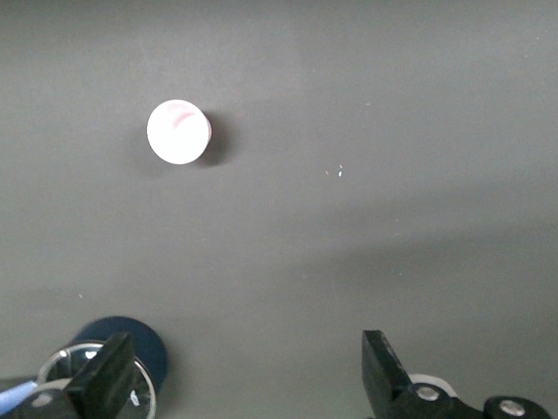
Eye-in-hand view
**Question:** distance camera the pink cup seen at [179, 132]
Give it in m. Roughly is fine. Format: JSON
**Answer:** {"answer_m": 0.49}

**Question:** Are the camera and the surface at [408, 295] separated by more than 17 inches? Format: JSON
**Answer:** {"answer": true}

